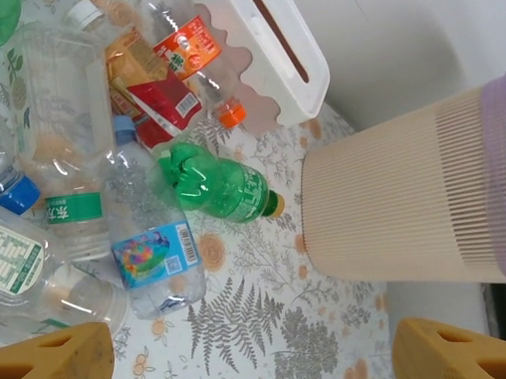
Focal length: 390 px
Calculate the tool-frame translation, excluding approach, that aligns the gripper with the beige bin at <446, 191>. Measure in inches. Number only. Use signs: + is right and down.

(8.6, 4.3)

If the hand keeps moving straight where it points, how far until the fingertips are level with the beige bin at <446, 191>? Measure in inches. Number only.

12.7

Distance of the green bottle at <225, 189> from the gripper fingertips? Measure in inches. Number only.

11.0

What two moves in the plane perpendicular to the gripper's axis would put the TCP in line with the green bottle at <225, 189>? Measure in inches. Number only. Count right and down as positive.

(-0.9, 3.2)

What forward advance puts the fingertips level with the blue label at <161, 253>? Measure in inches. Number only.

6.8

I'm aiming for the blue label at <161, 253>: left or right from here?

left

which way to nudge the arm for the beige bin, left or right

right

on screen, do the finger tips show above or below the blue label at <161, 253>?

below

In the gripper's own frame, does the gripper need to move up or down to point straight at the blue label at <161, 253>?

down

